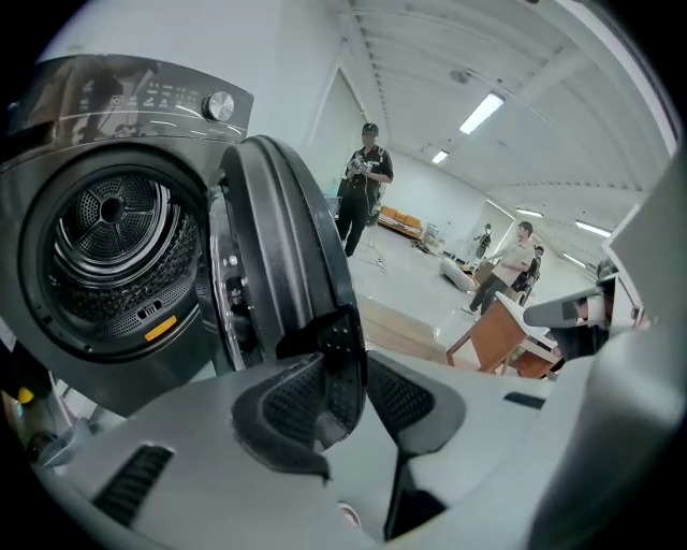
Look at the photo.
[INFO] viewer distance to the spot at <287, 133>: 1.16 m
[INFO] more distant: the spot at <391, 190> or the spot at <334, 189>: The spot at <391, 190>
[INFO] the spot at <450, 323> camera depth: 1.77 m
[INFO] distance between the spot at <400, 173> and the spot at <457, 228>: 2.65 m
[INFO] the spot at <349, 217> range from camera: 1.92 m
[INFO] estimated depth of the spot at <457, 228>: 4.68 m
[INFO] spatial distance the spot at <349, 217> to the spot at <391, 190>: 4.11 m
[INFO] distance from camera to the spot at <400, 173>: 4.68 m
